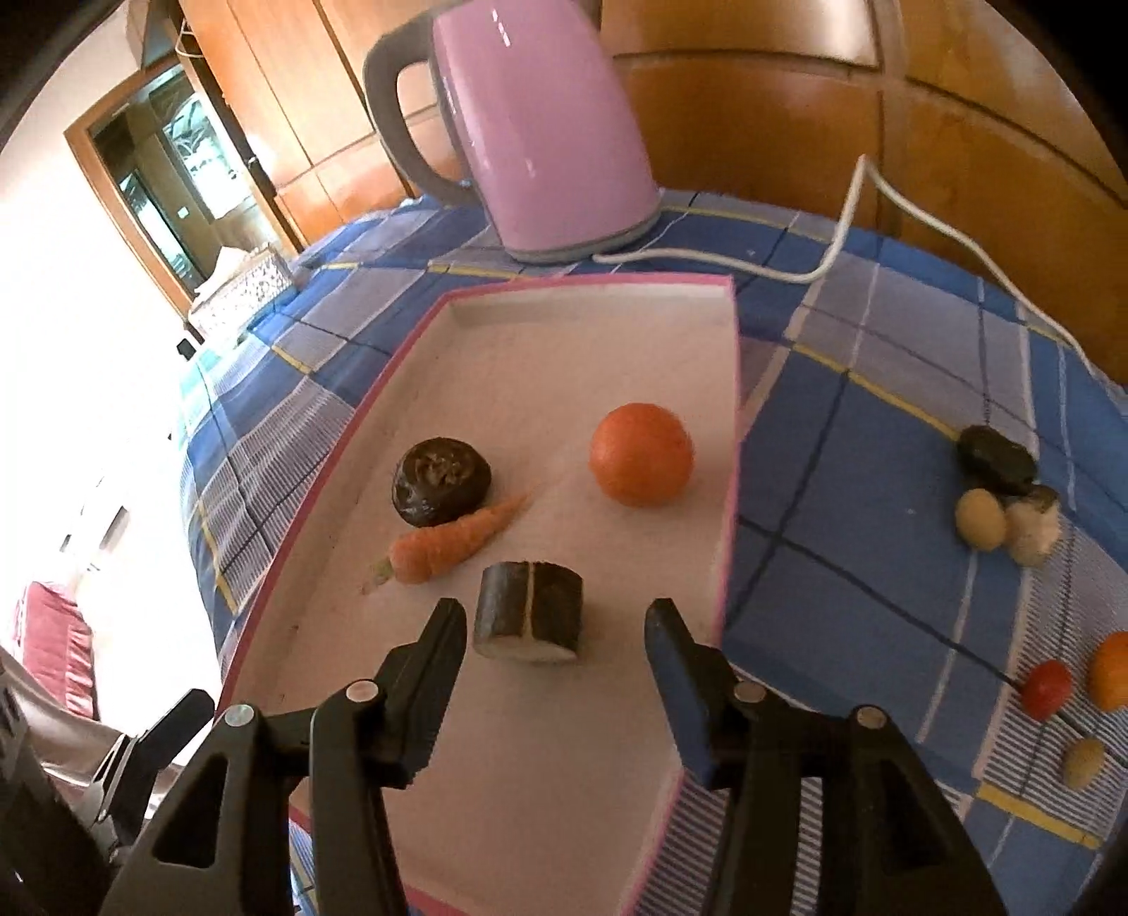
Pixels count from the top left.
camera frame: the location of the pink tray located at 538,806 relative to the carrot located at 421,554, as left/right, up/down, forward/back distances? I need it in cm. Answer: 4.8 to the right, 8.3 down and 4.6 back
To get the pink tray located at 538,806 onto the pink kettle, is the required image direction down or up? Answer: up
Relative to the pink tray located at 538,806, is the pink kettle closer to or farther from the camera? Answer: farther
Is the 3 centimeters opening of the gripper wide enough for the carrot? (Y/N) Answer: Y
